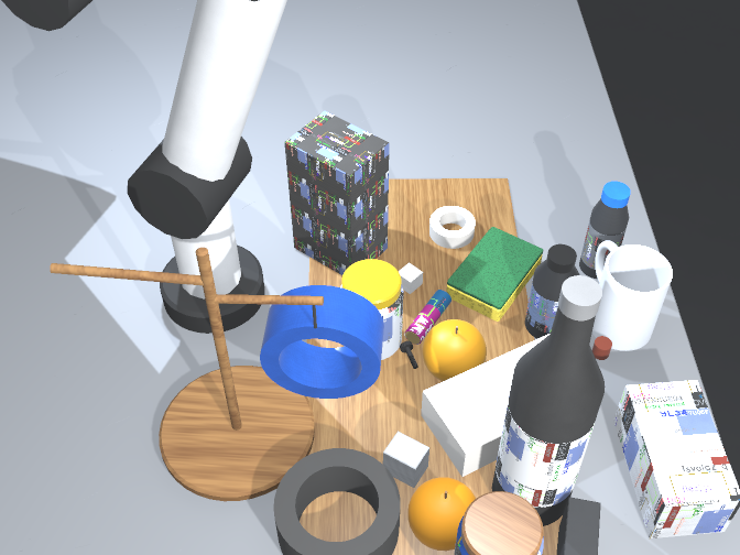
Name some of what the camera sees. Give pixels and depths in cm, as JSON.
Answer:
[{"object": "mug", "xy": [627, 306], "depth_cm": 96.9}, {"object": "box", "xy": [676, 459], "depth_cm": 85.8}, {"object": "sponge", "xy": [494, 273], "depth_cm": 105.9}]

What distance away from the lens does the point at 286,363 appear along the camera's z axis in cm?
87.5

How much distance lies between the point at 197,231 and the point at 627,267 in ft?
1.526

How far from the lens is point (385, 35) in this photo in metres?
1.424

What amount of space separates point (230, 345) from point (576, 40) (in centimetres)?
75.1

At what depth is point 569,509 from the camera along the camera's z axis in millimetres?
827

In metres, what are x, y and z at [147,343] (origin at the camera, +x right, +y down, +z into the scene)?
(-0.245, 0.072, 1.033)

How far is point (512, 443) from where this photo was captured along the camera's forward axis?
80.4 centimetres

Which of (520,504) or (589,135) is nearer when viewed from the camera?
(520,504)

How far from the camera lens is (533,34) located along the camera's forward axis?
142.8cm

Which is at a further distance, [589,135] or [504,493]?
[589,135]

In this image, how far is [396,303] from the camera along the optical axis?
957 mm

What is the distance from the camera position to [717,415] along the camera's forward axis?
5.585ft

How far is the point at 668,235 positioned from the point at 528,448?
4.432 feet

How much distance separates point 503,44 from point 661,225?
0.799 meters

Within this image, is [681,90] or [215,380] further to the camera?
[681,90]

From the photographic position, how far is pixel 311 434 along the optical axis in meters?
0.936

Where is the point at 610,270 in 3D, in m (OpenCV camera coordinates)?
(0.264, -0.008, 1.013)
